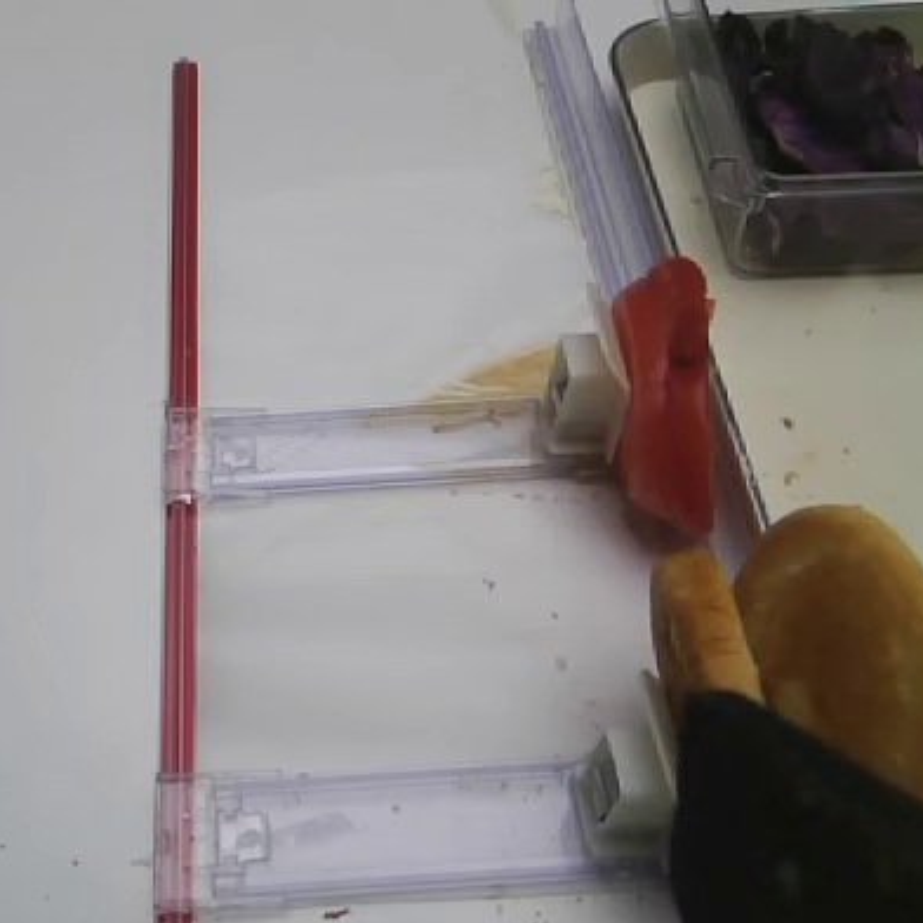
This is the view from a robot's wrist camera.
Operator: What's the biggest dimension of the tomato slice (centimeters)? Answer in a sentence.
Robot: In the real world, the longest dimension of the tomato slice is about 8.0 cm.
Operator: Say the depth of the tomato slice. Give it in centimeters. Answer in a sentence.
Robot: The picture puts the tomato slice at a depth of 35.4 cm.
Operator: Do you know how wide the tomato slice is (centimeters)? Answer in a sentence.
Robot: The width across the tomato slice works out to 2.3 cm.
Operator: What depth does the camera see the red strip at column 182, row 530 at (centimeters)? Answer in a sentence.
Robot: The distance between the lens and the red strip at column 182, row 530 is 39.1 cm.
